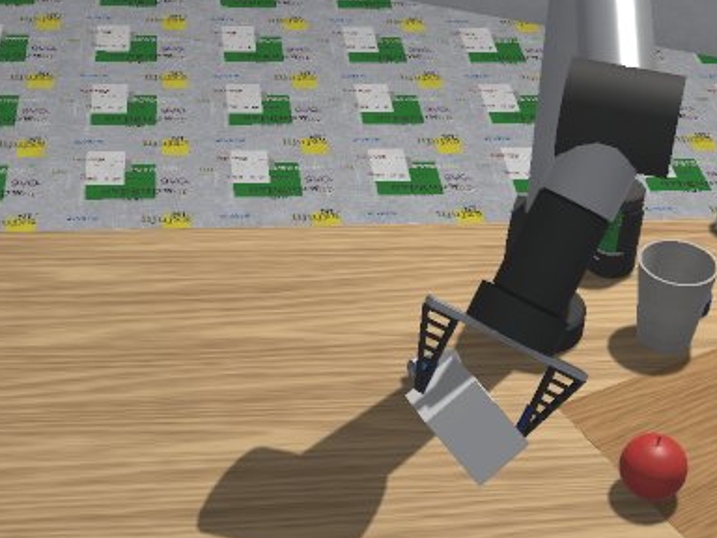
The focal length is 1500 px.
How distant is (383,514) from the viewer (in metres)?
1.387

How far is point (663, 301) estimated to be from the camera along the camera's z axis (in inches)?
61.11

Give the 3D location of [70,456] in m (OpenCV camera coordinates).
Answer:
(-0.267, 0.175, 1.436)

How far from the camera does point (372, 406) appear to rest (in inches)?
59.46

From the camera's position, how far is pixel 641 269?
1559 millimetres

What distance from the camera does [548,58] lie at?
1.391m

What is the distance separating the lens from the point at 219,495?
1400 millimetres

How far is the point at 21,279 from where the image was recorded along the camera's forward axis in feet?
5.447

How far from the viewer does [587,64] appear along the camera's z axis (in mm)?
1054

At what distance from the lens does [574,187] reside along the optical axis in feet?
3.434
